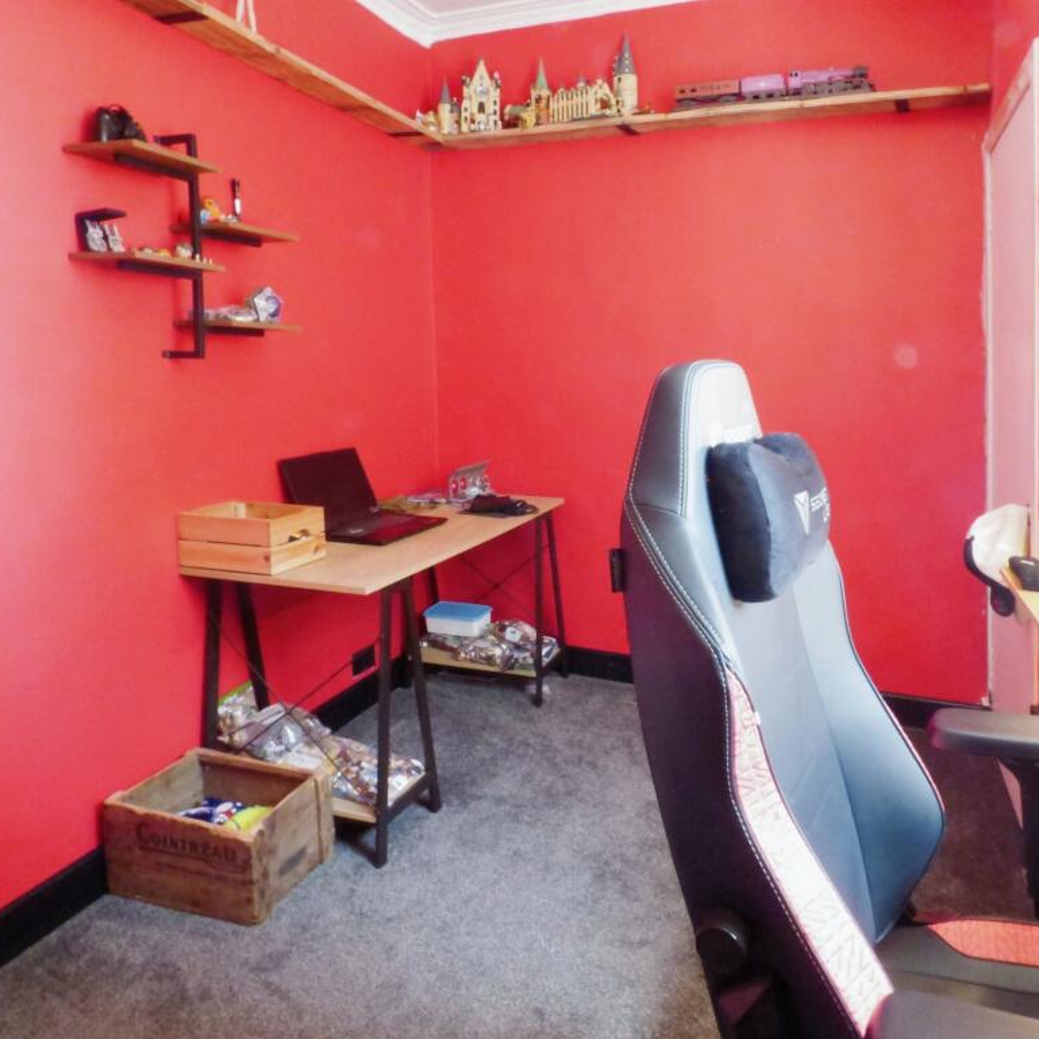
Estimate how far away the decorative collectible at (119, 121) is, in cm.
192.3
